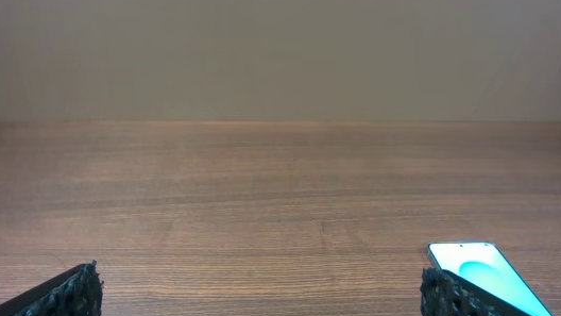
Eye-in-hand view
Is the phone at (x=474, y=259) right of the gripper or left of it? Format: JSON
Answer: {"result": "right"}
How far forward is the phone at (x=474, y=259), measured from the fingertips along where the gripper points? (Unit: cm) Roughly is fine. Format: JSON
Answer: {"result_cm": 18}
